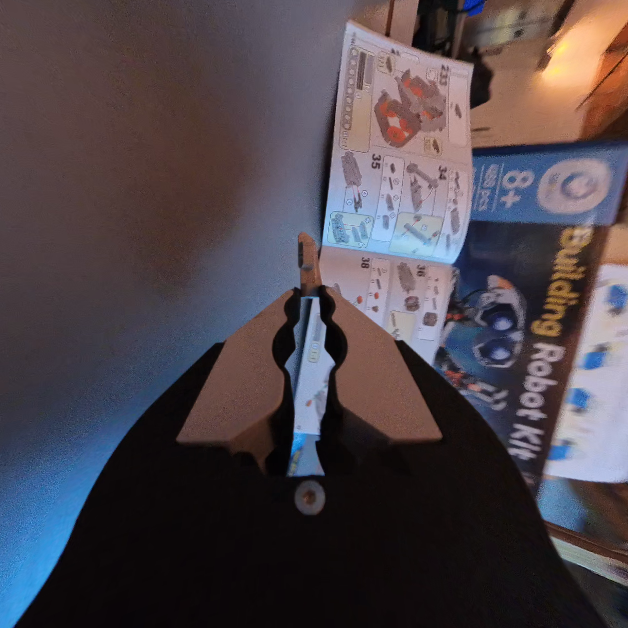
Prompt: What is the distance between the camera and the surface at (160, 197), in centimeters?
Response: About 10 centimeters from the camera.

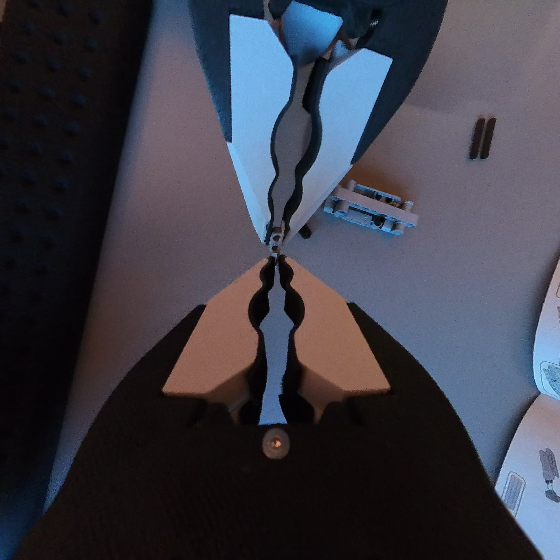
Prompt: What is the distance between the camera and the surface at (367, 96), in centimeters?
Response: About 10 centimeters from the camera.

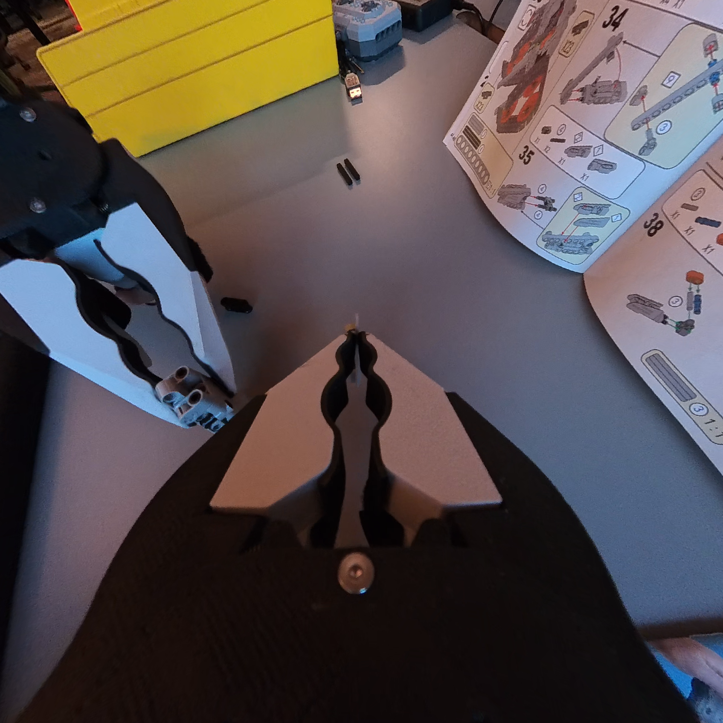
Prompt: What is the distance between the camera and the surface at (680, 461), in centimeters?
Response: About 14 centimeters from the camera.

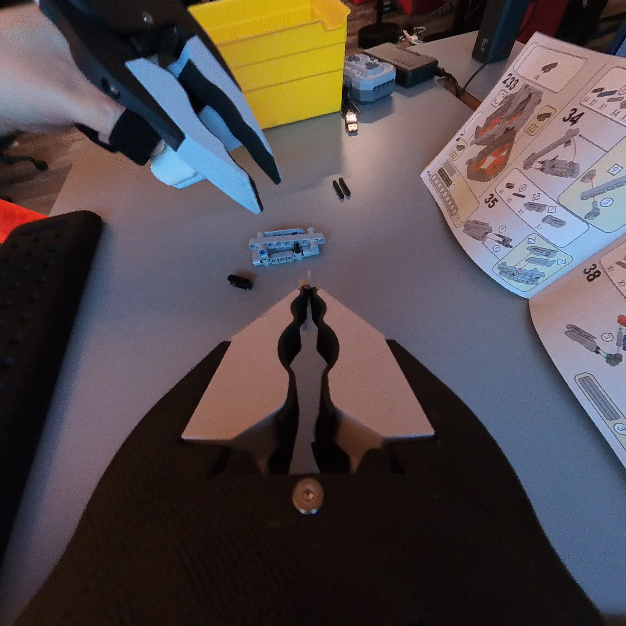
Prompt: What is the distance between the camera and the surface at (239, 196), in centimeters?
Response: About 19 centimeters from the camera.

